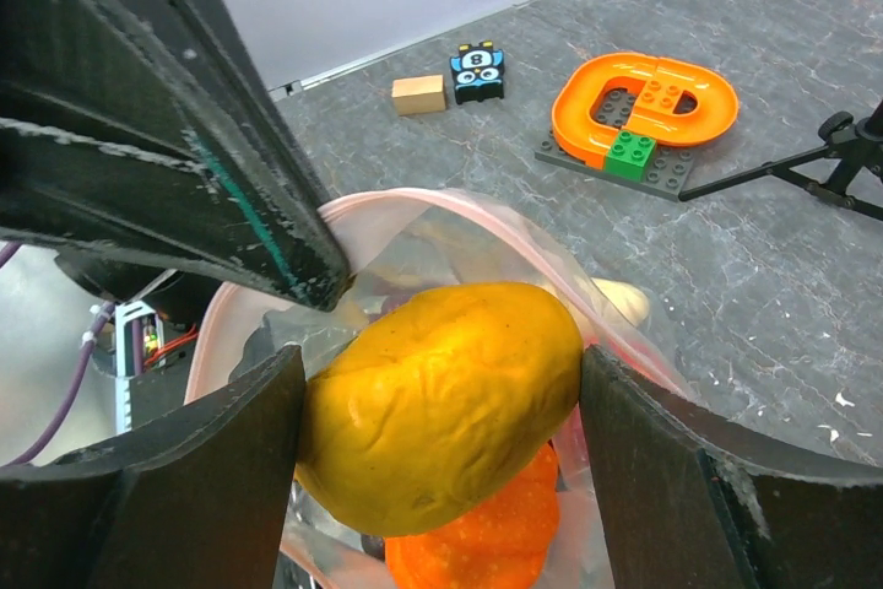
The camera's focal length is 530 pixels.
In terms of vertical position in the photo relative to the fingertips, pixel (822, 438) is further down.
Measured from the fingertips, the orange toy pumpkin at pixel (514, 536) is 6.9 cm away.
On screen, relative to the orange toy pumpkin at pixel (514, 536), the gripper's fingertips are higher.
